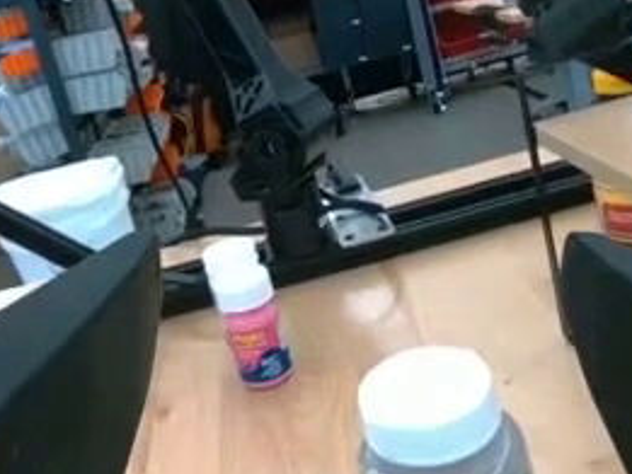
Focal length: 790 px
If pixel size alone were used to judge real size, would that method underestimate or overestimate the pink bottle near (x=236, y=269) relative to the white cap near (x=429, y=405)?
underestimate
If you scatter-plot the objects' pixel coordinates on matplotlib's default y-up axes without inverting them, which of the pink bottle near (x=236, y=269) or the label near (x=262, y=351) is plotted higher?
the label
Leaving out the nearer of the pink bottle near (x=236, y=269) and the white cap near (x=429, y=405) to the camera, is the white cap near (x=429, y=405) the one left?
no
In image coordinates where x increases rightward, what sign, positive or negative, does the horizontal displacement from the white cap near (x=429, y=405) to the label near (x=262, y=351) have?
negative
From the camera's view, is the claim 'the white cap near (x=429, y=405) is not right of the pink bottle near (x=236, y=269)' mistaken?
yes
